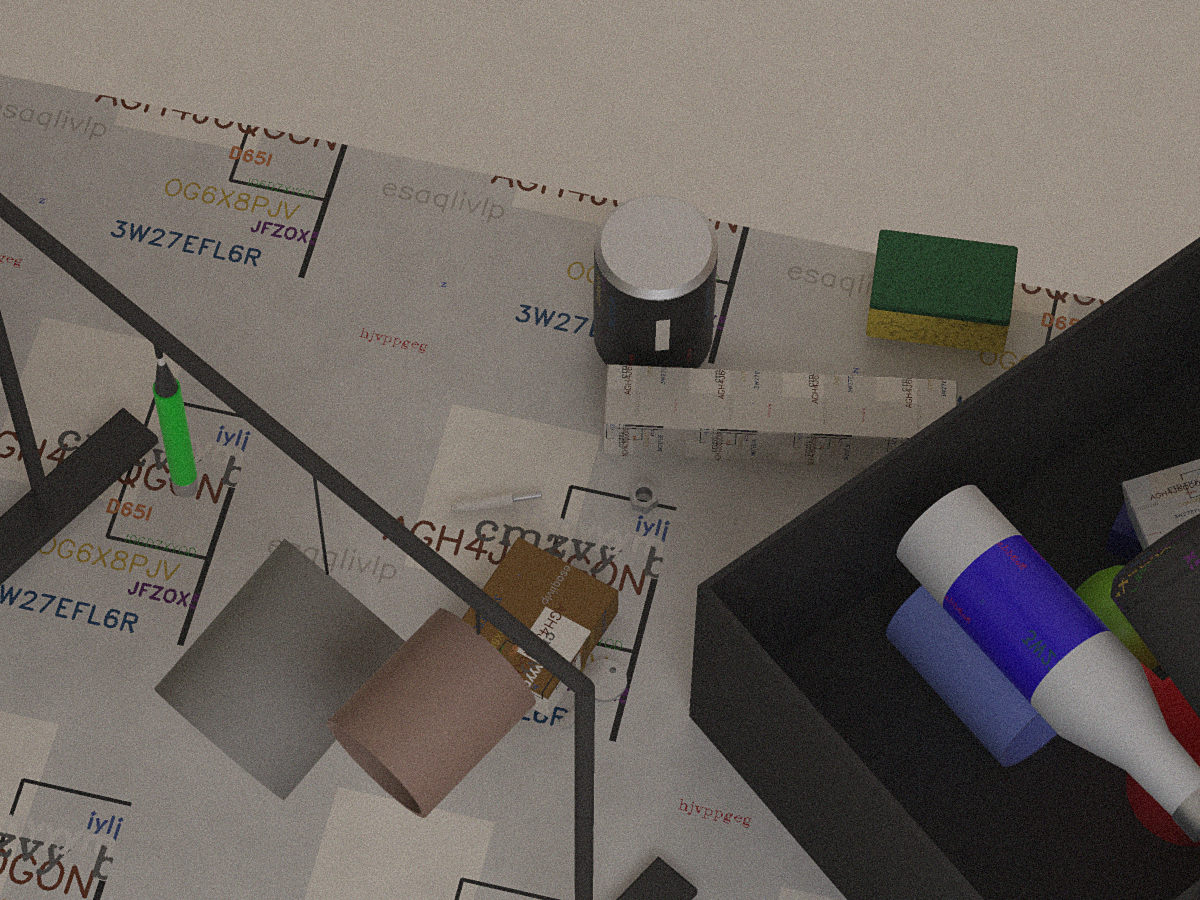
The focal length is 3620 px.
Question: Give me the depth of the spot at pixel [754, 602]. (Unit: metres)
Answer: 2.04

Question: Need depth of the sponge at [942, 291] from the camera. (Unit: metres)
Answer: 2.22

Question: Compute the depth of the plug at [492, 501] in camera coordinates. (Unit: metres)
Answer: 2.19

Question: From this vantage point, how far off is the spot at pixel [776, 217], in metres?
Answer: 3.13

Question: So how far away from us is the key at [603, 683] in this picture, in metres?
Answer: 2.13

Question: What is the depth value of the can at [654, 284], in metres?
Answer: 2.14

